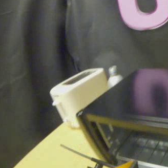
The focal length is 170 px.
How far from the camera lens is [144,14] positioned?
0.620 meters

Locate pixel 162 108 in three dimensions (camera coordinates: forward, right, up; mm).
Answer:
(196, 100, -36)

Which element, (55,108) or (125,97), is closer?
(125,97)

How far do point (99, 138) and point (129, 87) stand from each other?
0.116 metres

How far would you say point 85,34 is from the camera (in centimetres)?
90.8

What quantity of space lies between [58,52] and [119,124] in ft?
2.761

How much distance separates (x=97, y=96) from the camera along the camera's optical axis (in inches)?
25.11

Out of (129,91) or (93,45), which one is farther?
(93,45)

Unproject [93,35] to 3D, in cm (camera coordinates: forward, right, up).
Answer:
(87.1, 2.8, 28.7)

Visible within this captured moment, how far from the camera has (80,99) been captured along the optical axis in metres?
0.589

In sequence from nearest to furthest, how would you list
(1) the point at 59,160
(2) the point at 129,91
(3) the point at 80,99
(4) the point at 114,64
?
(2) the point at 129,91, (1) the point at 59,160, (3) the point at 80,99, (4) the point at 114,64

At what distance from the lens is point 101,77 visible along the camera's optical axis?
0.652 m

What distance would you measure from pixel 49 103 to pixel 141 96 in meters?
0.795

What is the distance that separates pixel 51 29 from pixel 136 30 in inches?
20.23

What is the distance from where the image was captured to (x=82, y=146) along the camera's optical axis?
18.82 inches

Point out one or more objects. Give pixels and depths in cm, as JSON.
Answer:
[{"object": "white appliance", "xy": [79, 94], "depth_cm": 58.3}]

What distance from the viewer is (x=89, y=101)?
0.612 meters

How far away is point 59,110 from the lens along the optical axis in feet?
1.981
